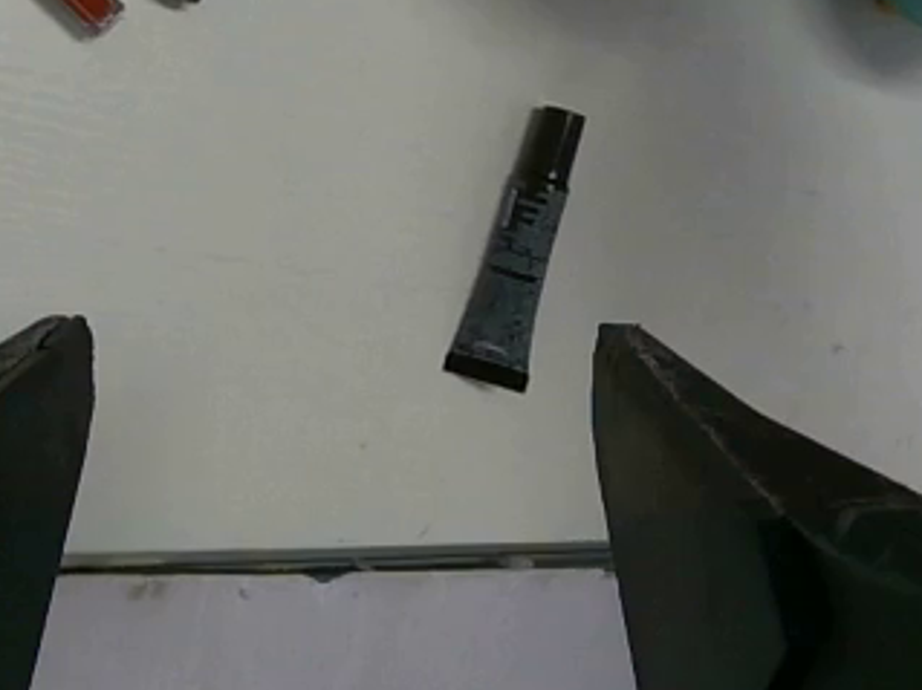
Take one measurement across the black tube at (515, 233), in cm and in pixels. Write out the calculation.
Real size ≈ 9.5 cm
Edges: (484, 378), (544, 107)
Size in pixels = √((544 − 484)² + (378 − 107)²) = 278 px
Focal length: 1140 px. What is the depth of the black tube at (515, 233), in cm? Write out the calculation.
Depth = focal length × real size ÷ size in pixels = 1140 × 9.5 ÷ 278 = 39.0 cm
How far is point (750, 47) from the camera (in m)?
0.447
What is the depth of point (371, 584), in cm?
39.0
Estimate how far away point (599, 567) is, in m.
0.453
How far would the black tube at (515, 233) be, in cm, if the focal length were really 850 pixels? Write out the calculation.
Depth = focal length × real size ÷ size in pixels = 850 × 9.5 ÷ 278 = 29.0 cm
